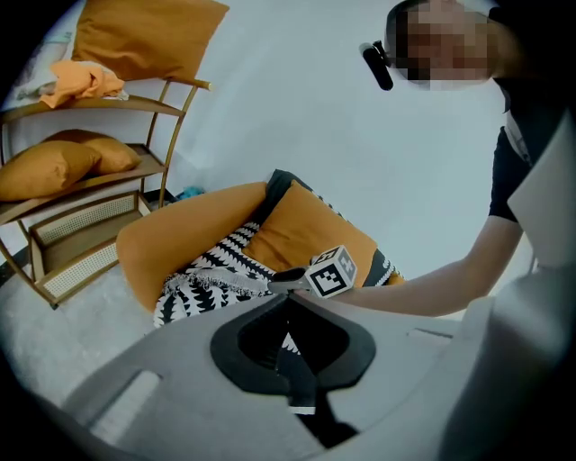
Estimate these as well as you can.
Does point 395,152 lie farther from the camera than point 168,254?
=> Yes.
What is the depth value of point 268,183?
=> 0.634 m.
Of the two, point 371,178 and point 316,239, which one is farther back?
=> Point 371,178.
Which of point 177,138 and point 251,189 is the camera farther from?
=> Point 177,138.
